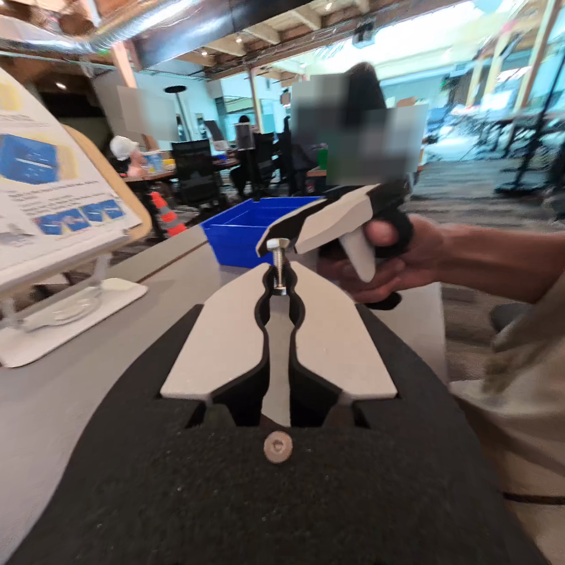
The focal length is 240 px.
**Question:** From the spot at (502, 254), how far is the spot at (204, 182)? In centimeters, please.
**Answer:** ~310.3 cm

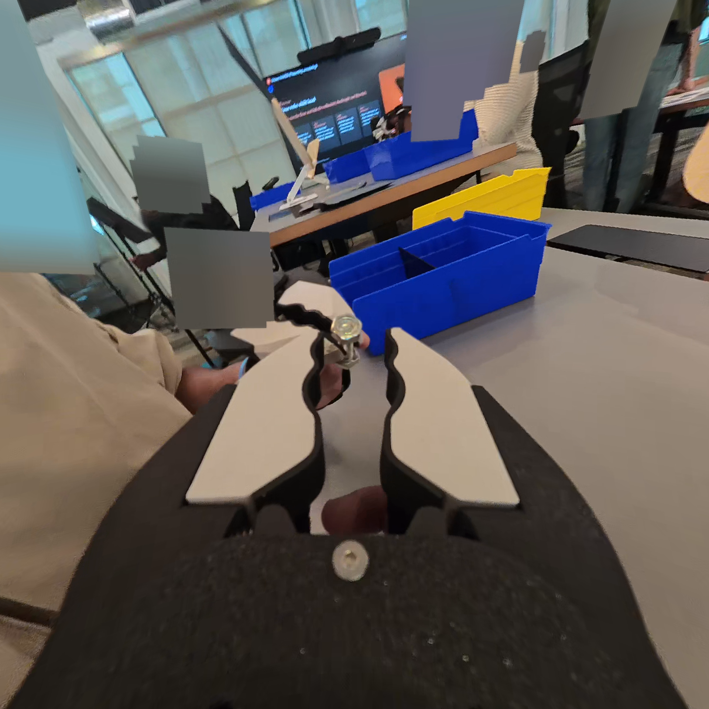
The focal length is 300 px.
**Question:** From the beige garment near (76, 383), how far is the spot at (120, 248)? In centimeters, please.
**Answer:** ~441.5 cm

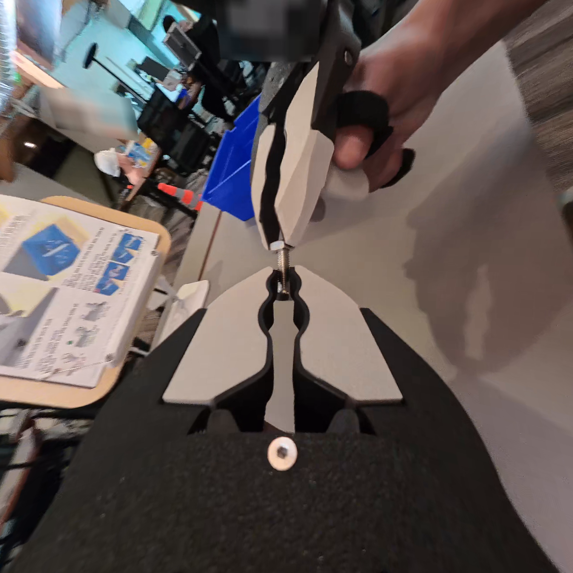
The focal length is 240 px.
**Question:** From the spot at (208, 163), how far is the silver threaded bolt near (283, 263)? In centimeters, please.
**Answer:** ~380.1 cm

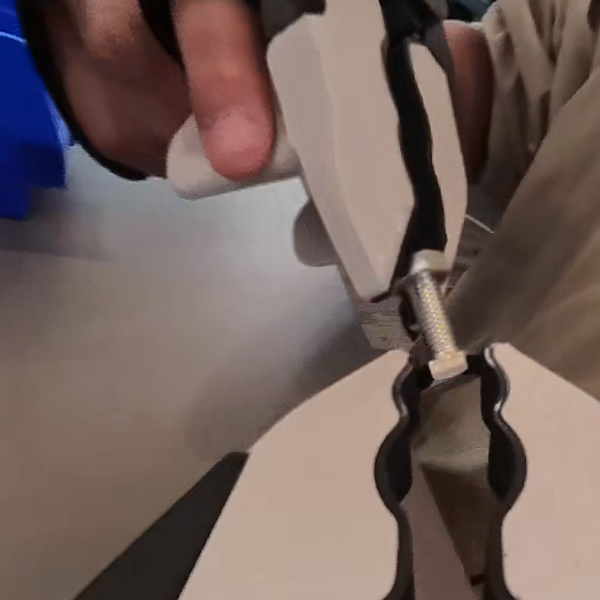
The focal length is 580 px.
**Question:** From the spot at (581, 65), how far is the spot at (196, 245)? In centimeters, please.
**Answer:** ~28.2 cm

